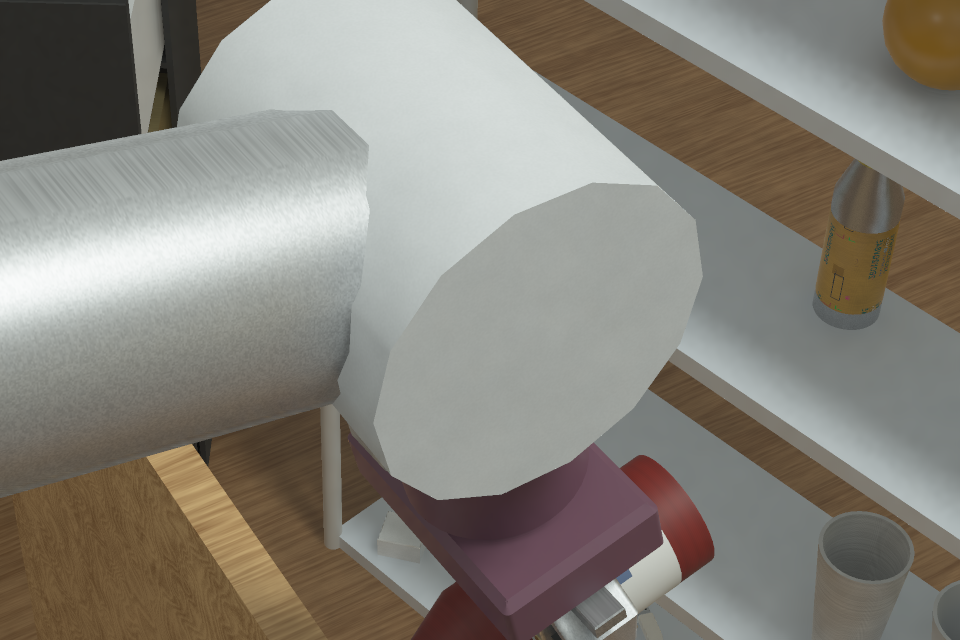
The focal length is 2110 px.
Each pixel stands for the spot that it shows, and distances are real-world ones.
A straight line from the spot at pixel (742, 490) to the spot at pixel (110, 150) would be one hundred twenty-six centimetres long.
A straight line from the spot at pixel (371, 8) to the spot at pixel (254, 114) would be five centimetres long.
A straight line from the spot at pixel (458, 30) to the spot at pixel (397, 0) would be two centimetres long.
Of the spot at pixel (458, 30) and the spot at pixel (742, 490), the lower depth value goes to the spot at pixel (458, 30).
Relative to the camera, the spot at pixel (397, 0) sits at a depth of fifty-eight centimetres.
